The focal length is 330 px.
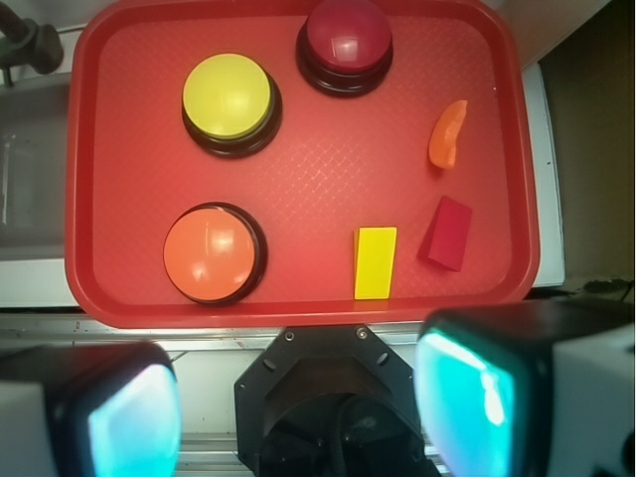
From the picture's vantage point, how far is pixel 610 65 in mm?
233

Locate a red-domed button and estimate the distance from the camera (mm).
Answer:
(346,41), 267 mm

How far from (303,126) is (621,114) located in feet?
0.866

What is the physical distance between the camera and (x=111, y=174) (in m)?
0.291

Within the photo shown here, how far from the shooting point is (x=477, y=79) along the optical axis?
0.304 meters

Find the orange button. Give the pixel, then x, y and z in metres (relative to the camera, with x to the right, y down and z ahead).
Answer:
(208, 249), at (-0.070, 0.005, 0.244)

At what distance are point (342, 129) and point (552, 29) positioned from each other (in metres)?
0.200

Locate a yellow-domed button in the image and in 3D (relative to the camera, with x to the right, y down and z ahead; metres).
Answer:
(229, 98), at (-0.060, -0.119, 0.266)

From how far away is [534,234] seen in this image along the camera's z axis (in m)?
0.280

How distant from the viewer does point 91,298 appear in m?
0.272

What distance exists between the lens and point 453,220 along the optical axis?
287 mm

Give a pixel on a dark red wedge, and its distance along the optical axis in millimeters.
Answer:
[446, 233], 284 millimeters

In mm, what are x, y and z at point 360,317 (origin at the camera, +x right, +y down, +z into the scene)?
(48, 61, 268)

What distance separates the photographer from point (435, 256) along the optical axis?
0.922ft

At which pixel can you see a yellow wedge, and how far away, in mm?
[375,262], 279 mm

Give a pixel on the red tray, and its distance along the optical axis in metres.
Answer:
[308, 179], 0.294 metres

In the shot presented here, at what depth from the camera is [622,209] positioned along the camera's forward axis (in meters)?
0.241

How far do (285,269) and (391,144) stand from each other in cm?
14.9

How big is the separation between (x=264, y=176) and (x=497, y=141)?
0.726 feet

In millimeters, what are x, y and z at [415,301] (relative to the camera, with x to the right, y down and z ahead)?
(98, 50, 282)
